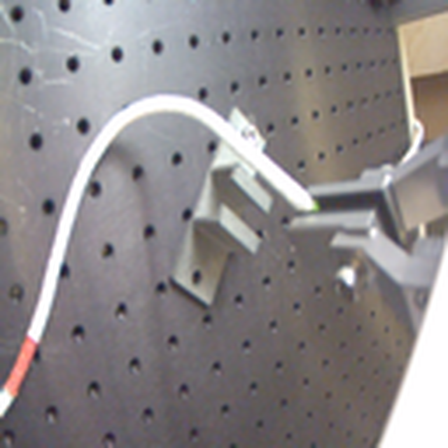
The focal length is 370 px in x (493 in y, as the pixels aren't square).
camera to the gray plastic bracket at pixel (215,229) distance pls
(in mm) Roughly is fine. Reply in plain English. The gray plastic bracket at pixel (215,229) sits about 200 mm away.
